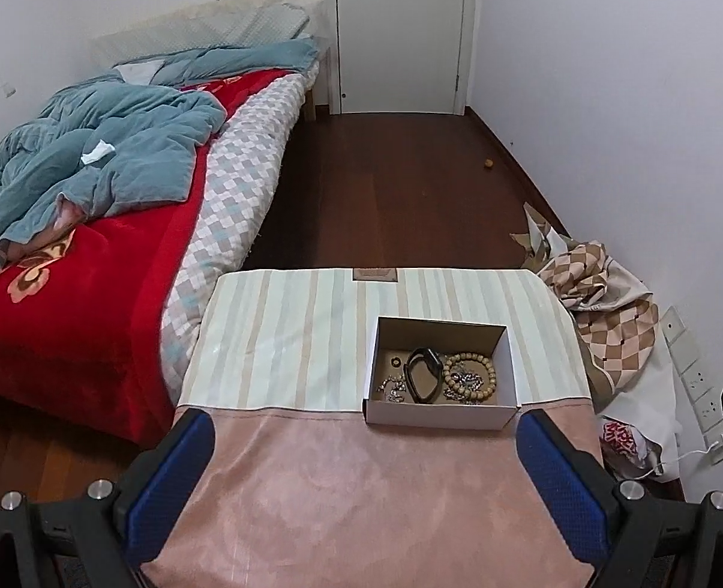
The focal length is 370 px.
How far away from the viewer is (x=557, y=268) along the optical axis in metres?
0.866

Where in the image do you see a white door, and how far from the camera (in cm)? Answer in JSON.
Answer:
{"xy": [399, 5], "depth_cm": 169.7}

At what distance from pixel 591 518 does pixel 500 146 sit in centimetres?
208.8

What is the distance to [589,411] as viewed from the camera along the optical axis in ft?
1.416

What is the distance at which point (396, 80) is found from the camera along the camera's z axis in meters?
2.104

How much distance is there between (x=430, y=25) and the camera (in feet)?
5.902

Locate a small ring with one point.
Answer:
[394, 361]

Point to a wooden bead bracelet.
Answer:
[472,377]

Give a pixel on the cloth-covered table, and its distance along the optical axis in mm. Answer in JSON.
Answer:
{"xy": [360, 543], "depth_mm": 334}

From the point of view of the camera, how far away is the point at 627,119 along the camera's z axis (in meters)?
0.812

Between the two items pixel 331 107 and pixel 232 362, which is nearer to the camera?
pixel 232 362

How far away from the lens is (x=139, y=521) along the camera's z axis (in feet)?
0.195

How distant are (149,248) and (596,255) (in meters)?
1.040

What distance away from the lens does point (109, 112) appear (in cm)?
83.2

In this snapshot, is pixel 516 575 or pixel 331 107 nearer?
pixel 516 575

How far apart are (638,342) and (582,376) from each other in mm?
437

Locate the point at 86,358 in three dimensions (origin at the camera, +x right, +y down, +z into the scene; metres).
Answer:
(-0.466, 0.106, 0.487)

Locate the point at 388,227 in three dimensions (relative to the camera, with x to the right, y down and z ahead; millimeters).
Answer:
(105, -260, 1417)

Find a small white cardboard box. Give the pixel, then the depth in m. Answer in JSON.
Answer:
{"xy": [437, 415], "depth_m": 0.396}

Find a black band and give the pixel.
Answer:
(423, 375)

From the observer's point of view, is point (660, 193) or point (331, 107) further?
point (331, 107)

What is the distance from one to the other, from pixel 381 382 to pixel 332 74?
7.212 feet

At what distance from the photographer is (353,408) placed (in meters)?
0.448
